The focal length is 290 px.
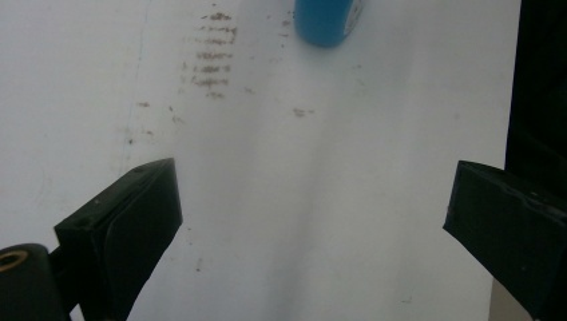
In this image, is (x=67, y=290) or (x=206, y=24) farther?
(x=206, y=24)

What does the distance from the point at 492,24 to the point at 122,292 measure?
0.297m

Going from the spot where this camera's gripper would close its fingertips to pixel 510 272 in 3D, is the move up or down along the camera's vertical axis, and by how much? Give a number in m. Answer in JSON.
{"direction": "down", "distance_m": 0.019}

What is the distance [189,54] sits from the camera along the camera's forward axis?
9.34 inches

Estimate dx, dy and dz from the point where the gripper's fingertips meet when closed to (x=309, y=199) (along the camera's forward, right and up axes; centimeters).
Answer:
(11.1, 1.0, -2.3)

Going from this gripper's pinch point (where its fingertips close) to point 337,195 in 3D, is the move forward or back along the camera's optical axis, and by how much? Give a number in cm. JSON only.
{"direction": "forward", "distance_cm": 11.1}

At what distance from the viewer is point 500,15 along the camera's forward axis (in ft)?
0.758

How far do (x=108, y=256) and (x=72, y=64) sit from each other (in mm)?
247

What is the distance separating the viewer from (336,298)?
21.8 centimetres

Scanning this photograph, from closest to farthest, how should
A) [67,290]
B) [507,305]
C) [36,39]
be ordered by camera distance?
[67,290] < [507,305] < [36,39]

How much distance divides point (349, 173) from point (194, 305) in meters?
0.157

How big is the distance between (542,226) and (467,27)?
0.229 m

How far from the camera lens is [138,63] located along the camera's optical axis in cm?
23.8

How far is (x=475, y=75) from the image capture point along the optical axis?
22.8cm

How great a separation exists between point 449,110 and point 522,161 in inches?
6.84

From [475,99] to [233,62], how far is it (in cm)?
19.4

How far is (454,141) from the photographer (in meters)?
0.225

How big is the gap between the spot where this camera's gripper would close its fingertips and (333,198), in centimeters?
11.6

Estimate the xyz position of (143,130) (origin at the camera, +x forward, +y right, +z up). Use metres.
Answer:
(0.234, -0.113, 0.025)

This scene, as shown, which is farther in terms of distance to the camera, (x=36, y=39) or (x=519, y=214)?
(x=36, y=39)

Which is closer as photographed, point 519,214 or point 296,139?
point 519,214

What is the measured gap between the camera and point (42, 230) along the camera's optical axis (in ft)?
0.756

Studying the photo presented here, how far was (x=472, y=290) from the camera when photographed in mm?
216

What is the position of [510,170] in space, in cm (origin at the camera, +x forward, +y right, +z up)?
(32.9, 25.9, -1.1)

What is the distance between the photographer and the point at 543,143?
321 mm

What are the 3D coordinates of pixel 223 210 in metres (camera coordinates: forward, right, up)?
(0.226, -0.047, -0.039)

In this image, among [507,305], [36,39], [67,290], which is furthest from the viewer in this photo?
[36,39]
